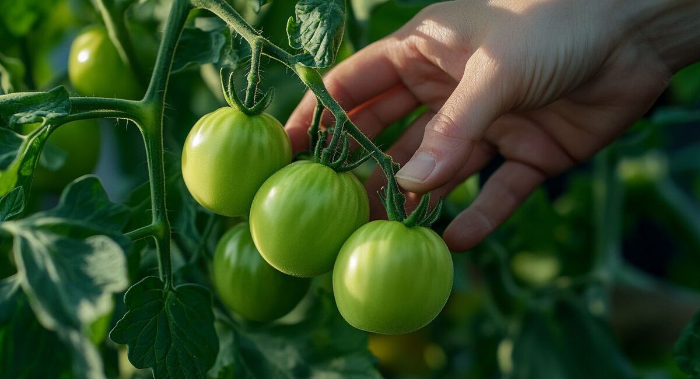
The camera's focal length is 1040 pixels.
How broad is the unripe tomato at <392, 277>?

about 5.3 cm

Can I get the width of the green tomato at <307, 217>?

about 5.4 cm

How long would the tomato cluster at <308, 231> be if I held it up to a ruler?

about 13.6 cm

